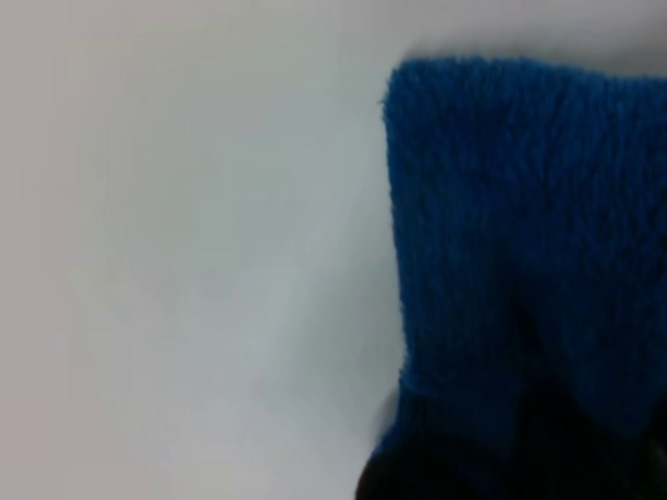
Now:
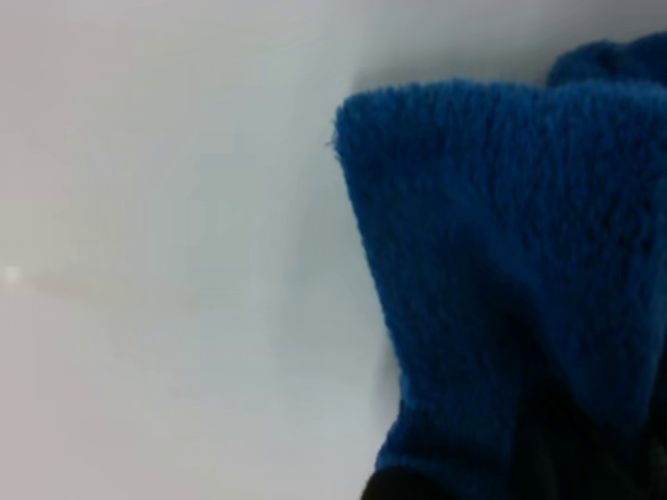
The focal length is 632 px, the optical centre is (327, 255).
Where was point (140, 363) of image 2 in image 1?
out of view
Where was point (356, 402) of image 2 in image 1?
out of view
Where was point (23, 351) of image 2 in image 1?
out of view
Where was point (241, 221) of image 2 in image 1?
out of view
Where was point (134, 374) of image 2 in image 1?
out of view
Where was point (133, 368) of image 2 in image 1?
out of view
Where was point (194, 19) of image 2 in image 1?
out of view
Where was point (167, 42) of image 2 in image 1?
out of view
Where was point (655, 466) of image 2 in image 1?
on the gripper
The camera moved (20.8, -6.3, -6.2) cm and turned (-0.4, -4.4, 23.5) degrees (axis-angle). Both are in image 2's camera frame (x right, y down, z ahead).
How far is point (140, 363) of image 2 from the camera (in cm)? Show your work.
In image 1: out of view, so can't triangulate
Depth by eye ≈ 16.3 cm
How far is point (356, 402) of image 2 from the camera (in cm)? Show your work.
In image 1: out of view, so can't triangulate
Depth by eye ≈ 16.0 cm
